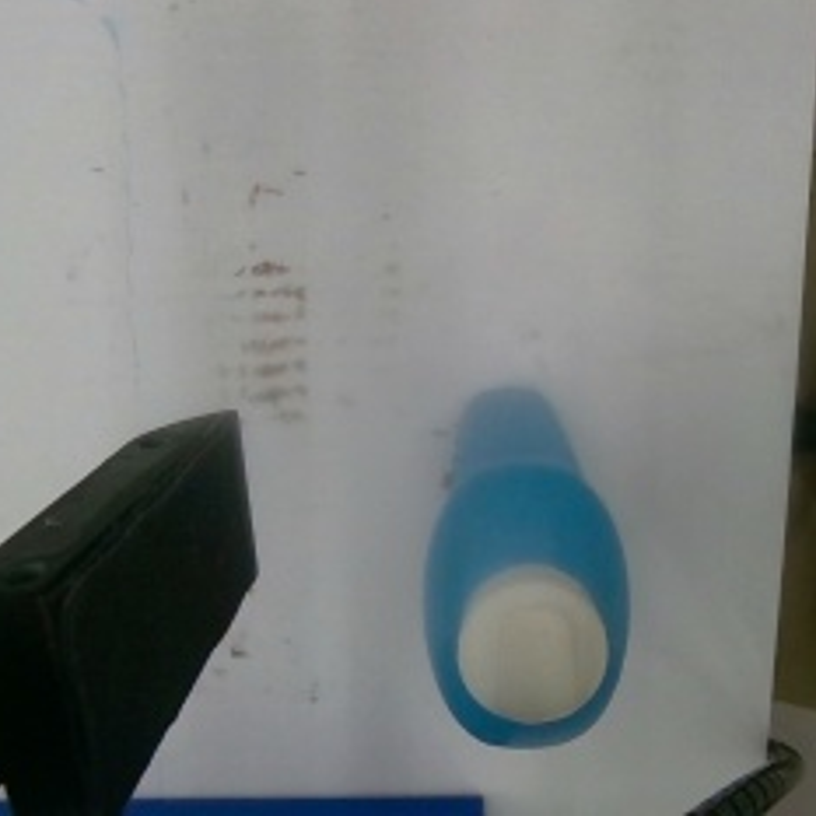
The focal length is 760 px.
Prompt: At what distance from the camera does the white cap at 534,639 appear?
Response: approximately 15.6 cm

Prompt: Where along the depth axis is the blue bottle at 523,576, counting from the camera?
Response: approximately 16.0 cm

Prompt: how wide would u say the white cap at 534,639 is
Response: approximately 3.2 cm

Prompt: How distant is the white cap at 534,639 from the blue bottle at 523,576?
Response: approximately 1.3 cm

